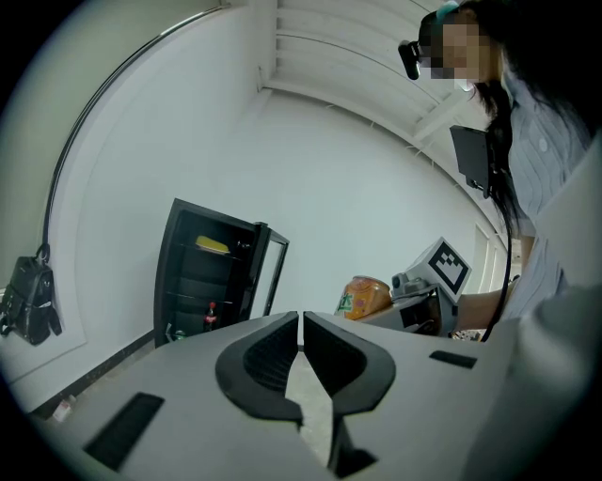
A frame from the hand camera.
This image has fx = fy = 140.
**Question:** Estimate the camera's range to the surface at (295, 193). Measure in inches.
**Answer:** Close to 47.6 inches.

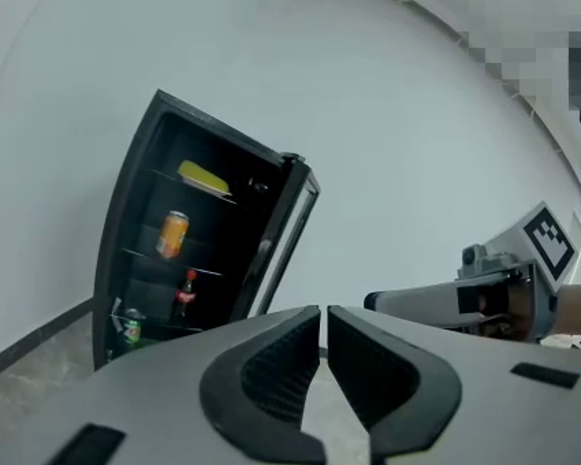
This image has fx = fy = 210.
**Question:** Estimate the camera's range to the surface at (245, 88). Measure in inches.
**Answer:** Close to 38.2 inches.

